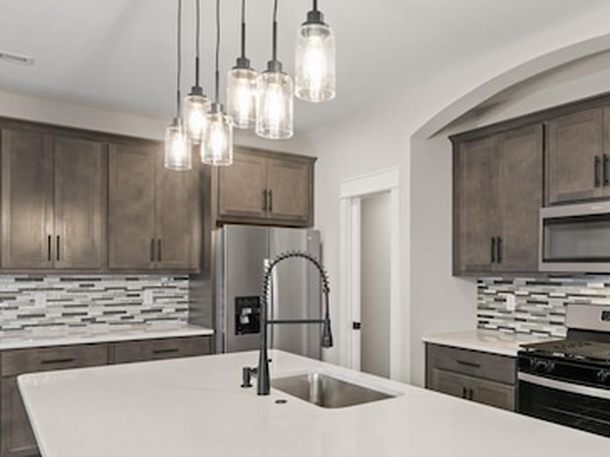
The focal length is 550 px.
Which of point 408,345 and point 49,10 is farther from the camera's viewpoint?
point 408,345

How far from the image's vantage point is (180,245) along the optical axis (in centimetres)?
443

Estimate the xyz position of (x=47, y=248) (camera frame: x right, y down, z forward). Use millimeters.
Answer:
(-1760, 154, 4008)

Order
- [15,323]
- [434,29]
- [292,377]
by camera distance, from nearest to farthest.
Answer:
[292,377] < [434,29] < [15,323]

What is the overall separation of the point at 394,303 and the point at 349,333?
724 mm

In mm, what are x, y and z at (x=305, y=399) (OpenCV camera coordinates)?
(8, 735, 2302)

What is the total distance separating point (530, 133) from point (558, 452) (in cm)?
249

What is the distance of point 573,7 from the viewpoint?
2549 millimetres

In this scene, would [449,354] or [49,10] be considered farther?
[449,354]

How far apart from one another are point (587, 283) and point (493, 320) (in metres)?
0.81

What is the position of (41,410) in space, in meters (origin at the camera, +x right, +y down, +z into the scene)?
(-0.85, 0.60, 1.84)

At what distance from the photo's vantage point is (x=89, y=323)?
4374 mm

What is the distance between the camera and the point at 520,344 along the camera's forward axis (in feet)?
10.8

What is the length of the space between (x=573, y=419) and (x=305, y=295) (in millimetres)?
2338

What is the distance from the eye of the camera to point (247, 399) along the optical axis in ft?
6.27

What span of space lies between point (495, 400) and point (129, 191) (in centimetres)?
300

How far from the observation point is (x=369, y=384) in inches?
83.7

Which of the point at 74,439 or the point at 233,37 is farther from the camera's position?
the point at 233,37

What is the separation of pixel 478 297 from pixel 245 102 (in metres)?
2.86

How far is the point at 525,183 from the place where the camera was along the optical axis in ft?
11.0

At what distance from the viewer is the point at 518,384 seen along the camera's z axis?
2.93 m

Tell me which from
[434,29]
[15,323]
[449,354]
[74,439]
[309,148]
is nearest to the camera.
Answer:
[74,439]

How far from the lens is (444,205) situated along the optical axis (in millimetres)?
3906
